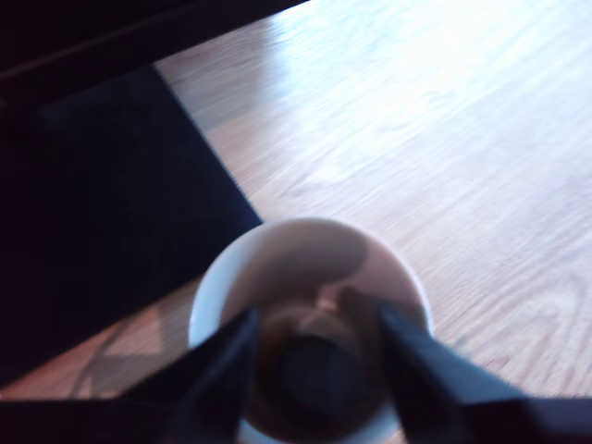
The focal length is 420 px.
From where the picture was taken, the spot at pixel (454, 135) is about 28.3 cm away.
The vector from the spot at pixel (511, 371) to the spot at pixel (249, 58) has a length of 26.4 cm.
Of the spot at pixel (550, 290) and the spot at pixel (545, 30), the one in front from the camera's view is the spot at pixel (550, 290).
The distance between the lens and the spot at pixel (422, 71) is 31.1 cm.
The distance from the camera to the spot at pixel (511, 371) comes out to 21.1 cm.
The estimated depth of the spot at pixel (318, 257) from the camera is 17.7 cm.
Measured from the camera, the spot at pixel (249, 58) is 31.4 cm away.
